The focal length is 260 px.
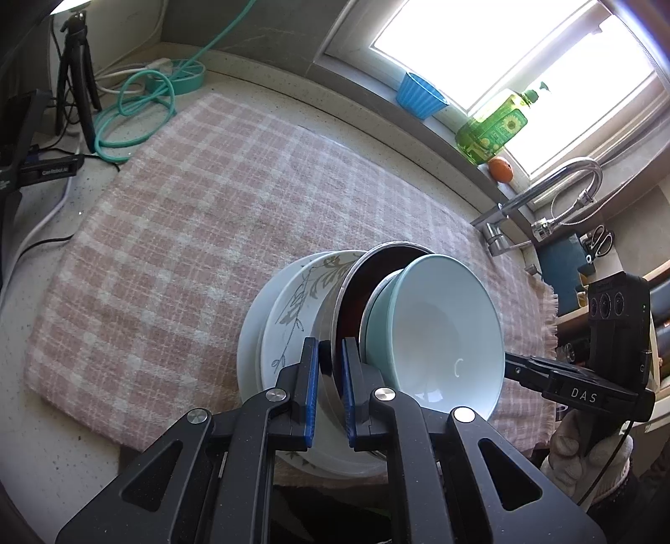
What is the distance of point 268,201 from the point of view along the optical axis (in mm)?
257

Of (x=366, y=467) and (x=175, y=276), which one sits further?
(x=175, y=276)

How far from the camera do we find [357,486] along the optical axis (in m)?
0.19

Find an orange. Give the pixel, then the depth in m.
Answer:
(500,169), 0.500 m

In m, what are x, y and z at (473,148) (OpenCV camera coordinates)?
(0.322, -0.293, 0.465)

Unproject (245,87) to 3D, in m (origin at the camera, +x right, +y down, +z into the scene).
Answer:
(-0.162, -0.365, 0.373)

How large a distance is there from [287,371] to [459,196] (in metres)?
0.62

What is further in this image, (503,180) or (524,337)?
(503,180)

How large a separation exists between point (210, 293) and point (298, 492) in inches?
7.48

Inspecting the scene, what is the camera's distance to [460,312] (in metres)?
0.16

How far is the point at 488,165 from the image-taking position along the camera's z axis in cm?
52.5

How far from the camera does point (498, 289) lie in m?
0.42

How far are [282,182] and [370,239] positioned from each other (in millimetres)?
122

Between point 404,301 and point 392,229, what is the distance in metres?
0.20

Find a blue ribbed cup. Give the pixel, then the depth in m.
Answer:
(418, 93), 0.385 m

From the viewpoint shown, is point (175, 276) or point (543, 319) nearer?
point (175, 276)

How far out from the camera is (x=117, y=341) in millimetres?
148

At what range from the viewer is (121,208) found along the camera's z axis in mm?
180

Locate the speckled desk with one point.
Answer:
[50, 422]

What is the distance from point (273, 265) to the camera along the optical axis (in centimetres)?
23.6
